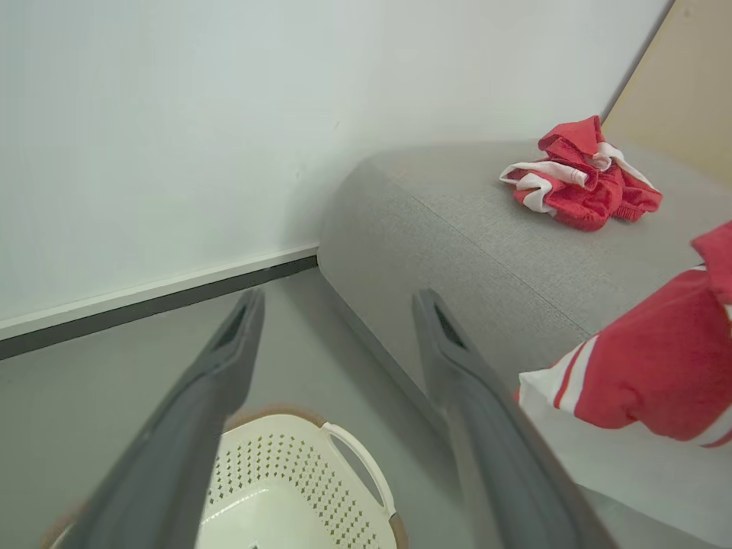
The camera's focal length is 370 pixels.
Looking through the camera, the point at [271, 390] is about 574 mm away.
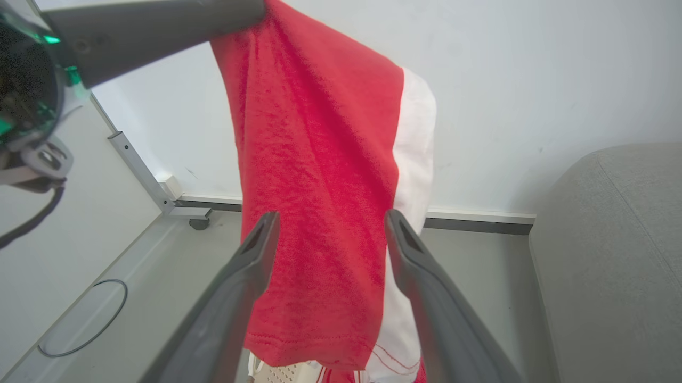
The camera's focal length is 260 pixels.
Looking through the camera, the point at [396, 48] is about 495 mm away.
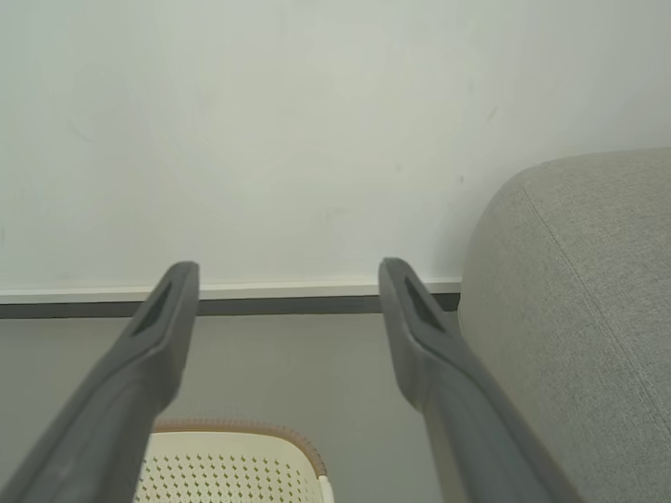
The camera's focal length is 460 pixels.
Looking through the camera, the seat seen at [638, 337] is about 307 mm away.
